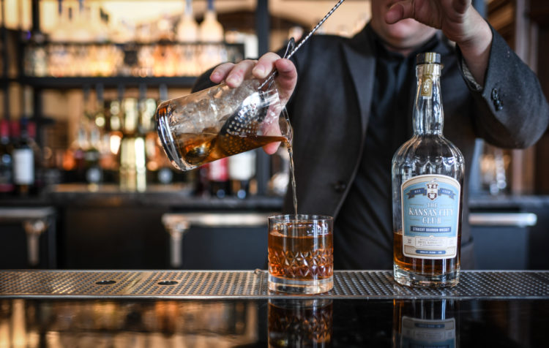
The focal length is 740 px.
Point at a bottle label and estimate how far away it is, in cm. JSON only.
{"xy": [430, 216], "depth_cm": 93.6}
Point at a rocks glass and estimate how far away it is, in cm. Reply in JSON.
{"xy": [301, 254], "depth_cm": 90.8}
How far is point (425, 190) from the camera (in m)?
0.934
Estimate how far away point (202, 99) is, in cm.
93.0
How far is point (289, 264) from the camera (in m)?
0.915
